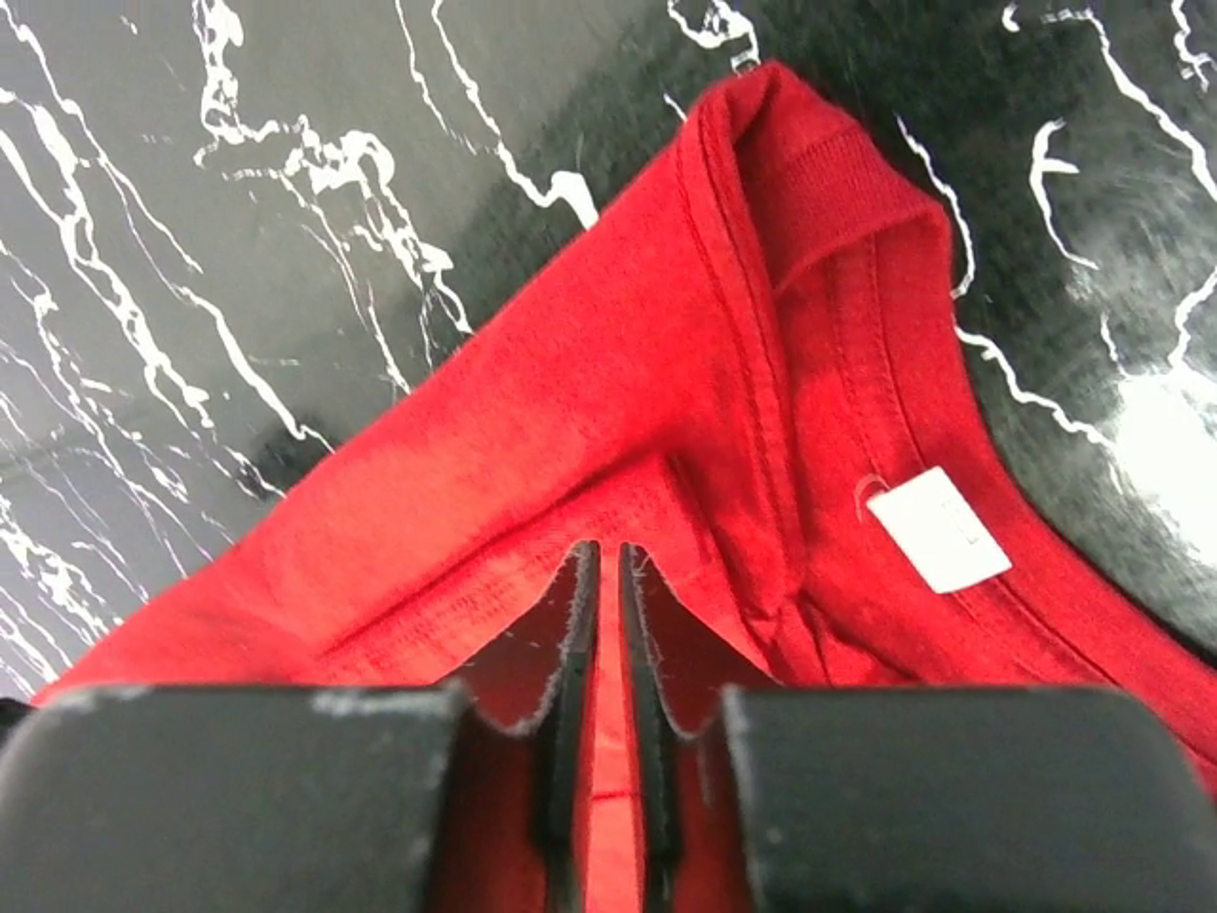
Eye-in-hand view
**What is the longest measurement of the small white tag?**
Approx. 2.7 centimeters.

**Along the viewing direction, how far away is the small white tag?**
Approx. 16.3 centimeters.

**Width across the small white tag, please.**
Approx. 1.8 centimeters.

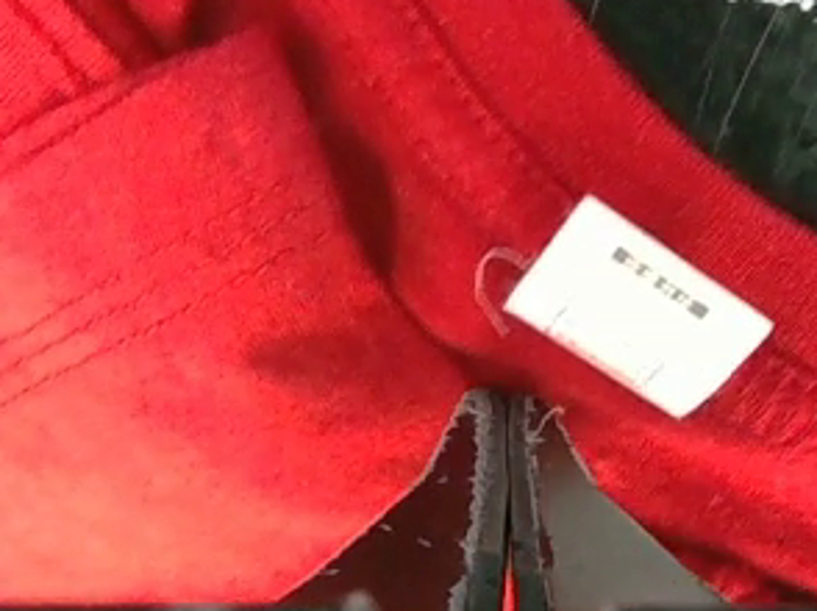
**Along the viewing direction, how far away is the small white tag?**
Approx. 12.8 centimeters.

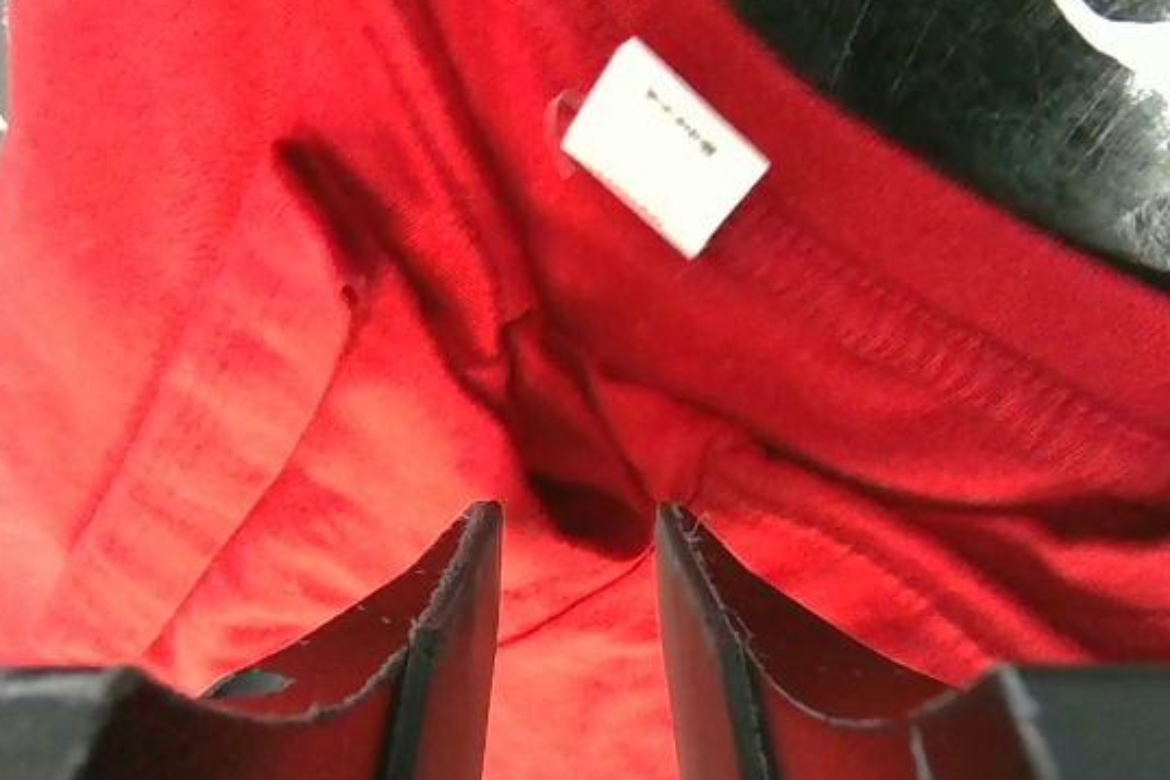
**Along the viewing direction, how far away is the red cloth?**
Approx. 14.5 centimeters.

